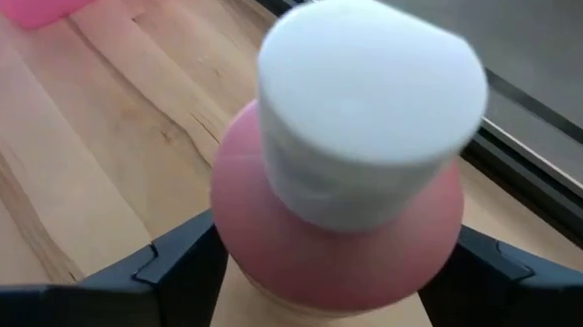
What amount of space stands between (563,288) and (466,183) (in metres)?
0.17

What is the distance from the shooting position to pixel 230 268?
182 millimetres

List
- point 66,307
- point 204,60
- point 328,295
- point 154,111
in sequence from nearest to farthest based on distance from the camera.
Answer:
point 66,307
point 328,295
point 154,111
point 204,60

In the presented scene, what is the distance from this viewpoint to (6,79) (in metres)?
0.24

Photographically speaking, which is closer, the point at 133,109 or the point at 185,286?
the point at 185,286

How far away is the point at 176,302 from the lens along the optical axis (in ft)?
0.22

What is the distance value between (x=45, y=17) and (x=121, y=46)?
7.1 cm

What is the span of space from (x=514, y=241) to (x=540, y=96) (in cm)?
147.9

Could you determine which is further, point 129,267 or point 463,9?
point 463,9

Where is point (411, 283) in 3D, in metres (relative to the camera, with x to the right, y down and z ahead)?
(0.024, 0.024, 0.064)

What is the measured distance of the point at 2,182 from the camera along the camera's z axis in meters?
0.20

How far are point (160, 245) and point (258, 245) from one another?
0.03 metres

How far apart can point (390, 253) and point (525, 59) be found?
1.77m

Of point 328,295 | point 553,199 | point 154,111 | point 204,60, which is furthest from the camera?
point 204,60

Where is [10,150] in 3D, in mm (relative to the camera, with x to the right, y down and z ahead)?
(-189, -9, 214)

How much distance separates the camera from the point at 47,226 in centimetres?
19.1

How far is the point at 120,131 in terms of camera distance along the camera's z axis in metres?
0.22

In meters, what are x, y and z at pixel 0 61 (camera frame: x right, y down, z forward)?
(-0.230, -0.081, 0.252)

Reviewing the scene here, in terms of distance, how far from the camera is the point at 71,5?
0.27 meters

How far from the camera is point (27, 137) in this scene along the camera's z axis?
0.22 metres

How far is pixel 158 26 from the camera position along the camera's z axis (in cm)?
27.3

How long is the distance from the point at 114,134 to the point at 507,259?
0.760 feet

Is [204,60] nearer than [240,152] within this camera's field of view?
No
